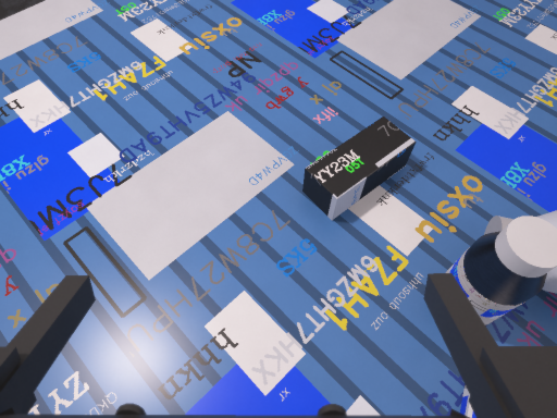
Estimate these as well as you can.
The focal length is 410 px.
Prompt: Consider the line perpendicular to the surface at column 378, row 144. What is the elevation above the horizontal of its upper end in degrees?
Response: 90°

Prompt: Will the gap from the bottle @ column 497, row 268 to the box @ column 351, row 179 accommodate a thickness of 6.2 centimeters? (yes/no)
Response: yes

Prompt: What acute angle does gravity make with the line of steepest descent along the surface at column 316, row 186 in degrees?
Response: 1°

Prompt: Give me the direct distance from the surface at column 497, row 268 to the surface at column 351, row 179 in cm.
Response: 12.2 centimeters

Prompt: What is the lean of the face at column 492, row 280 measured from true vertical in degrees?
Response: 23°

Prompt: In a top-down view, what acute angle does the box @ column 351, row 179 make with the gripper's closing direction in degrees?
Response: 39°

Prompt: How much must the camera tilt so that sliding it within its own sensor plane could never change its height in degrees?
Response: 31°

